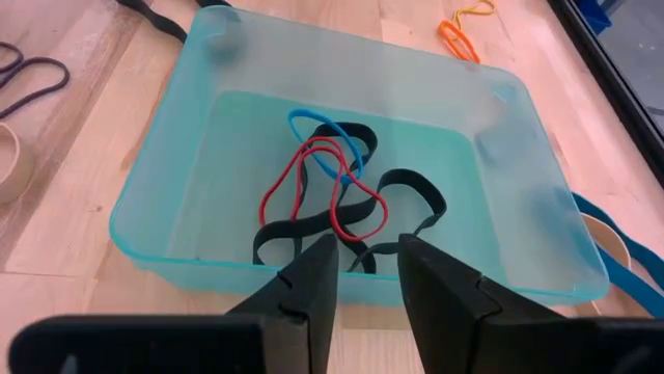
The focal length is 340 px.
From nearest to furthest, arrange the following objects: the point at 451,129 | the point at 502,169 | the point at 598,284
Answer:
the point at 598,284 < the point at 502,169 < the point at 451,129

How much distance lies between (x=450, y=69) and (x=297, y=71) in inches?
4.87

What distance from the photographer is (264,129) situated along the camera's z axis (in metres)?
0.27

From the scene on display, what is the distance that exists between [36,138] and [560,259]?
13.75 inches

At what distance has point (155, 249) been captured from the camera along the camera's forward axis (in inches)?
7.69

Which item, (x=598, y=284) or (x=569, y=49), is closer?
(x=598, y=284)

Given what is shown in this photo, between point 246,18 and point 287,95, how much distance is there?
0.07 meters

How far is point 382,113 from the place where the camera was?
0.31 meters

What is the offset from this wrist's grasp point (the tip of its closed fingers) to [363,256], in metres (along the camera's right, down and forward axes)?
(0.008, 0.024, 0.106)

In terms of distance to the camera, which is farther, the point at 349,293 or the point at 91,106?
the point at 91,106

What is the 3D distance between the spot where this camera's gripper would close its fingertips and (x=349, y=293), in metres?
0.09

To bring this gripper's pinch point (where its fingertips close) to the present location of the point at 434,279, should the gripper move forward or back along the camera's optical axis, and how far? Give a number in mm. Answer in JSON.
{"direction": "back", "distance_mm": 33}

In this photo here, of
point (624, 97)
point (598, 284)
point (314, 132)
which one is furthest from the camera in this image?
point (624, 97)

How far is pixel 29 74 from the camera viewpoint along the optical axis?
9.67 inches

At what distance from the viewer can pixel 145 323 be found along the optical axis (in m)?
0.04

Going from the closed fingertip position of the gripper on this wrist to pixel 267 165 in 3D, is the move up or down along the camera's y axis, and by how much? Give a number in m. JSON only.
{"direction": "up", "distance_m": 0.036}

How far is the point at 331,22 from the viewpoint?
0.37 m

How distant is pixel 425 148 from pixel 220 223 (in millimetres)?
185

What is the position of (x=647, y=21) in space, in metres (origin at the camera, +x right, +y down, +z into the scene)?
(2.636, -1.412, 2.817)

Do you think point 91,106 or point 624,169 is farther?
point 624,169

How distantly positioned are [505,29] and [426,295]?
0.50m

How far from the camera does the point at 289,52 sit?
0.26 m

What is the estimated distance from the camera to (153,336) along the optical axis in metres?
0.04

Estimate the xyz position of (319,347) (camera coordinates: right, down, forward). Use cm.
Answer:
(-0.3, 3.2, 6.9)

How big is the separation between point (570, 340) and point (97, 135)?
278 millimetres

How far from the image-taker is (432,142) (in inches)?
12.03

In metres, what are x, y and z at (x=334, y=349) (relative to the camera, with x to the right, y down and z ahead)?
(0.000, 0.092, 0.194)
